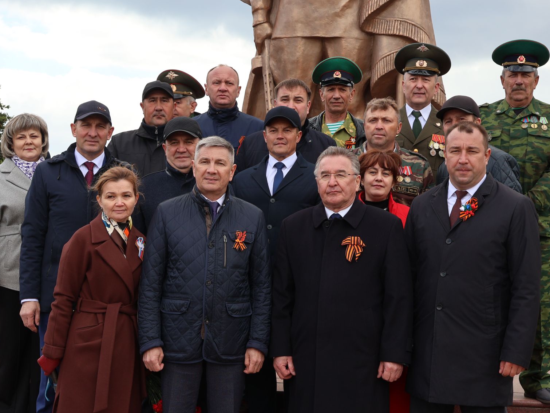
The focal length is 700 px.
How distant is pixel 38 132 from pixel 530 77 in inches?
131

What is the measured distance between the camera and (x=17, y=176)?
4.33m

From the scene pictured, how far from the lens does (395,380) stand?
3.68m

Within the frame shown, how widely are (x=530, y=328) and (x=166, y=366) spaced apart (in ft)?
5.98

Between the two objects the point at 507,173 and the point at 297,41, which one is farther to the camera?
the point at 297,41

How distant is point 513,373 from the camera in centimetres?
339

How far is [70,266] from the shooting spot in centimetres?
366

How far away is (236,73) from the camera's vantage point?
5.29 metres

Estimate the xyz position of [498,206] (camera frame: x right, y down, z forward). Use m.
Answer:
(1.12, 0.00, 3.55)

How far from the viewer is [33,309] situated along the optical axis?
391 centimetres

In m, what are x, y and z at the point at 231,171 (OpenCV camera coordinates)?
(-0.24, -0.19, 3.86)

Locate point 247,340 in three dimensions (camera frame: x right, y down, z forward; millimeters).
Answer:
(-145, 709, 3712)

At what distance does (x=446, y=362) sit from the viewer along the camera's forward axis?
3.46 m

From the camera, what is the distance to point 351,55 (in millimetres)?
7401

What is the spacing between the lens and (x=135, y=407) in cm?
373

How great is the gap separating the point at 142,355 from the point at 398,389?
1390mm

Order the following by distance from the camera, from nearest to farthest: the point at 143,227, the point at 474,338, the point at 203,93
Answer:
1. the point at 474,338
2. the point at 143,227
3. the point at 203,93

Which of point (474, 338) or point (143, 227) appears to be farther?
point (143, 227)

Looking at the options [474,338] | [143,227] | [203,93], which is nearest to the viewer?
[474,338]

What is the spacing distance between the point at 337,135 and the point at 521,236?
1.92 meters

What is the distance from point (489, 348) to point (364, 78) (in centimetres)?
454

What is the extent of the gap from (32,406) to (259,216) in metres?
1.86

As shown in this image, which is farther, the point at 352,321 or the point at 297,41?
the point at 297,41
